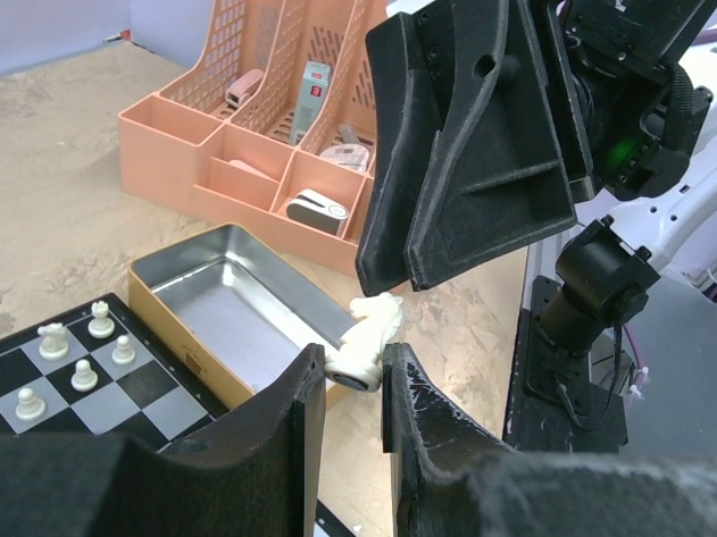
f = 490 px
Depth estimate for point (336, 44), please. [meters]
0.68 meters

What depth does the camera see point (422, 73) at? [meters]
0.19 meters

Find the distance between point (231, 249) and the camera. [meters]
0.49 meters

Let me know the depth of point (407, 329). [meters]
0.50 meters

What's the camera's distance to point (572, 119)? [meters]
0.19 meters

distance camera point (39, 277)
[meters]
0.43 meters

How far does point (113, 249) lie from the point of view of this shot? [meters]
0.47 meters

